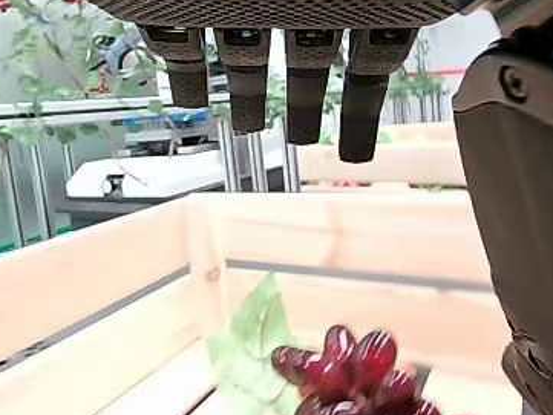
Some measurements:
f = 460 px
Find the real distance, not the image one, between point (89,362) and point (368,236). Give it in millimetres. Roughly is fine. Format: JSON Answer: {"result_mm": 228}
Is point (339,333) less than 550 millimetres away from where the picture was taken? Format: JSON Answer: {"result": true}
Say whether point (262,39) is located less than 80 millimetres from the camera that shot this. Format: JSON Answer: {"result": false}
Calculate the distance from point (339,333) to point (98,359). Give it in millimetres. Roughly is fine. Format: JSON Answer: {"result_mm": 188}
